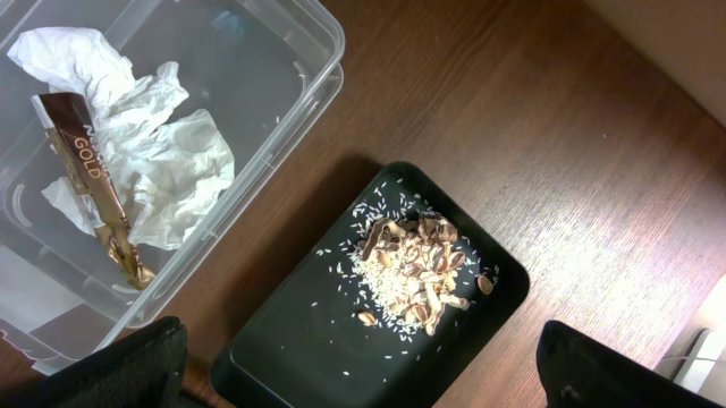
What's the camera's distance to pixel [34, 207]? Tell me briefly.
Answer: The range from the camera to pixel [34, 207] is 335mm.
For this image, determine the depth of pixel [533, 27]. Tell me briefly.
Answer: The distance between the lens and pixel [533, 27] is 383mm.
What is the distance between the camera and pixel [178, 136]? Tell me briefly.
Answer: Pixel [178, 136] appears at a camera distance of 328mm.
